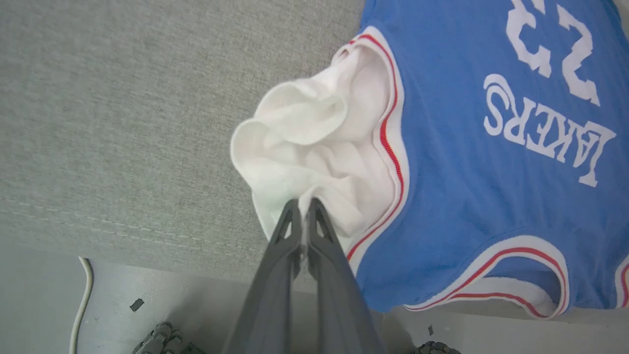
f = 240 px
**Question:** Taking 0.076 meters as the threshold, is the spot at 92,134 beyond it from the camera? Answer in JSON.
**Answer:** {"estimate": true}

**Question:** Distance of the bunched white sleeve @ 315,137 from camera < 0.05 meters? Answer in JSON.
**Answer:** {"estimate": false}

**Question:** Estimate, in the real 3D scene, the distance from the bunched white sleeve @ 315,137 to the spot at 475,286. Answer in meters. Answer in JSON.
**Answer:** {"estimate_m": 0.176}

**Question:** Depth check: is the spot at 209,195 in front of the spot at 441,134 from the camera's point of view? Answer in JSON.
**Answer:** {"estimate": true}

